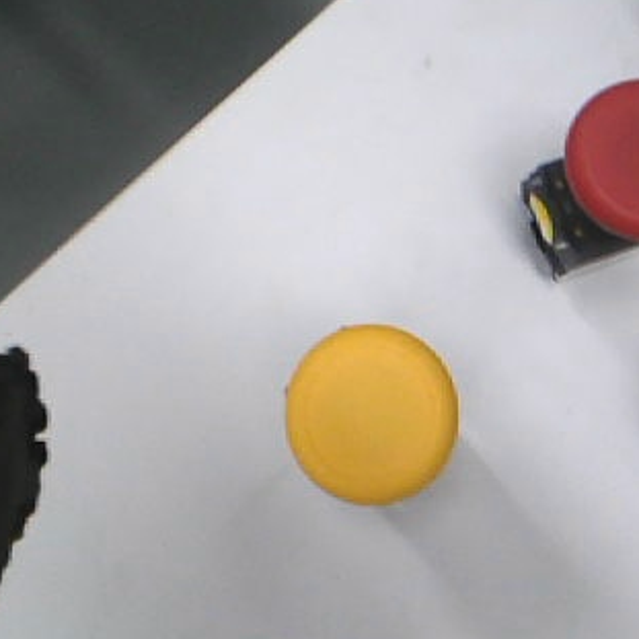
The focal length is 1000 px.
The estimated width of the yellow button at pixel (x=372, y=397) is 3.7 centimetres.
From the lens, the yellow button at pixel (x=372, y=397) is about 21.9 centimetres away.
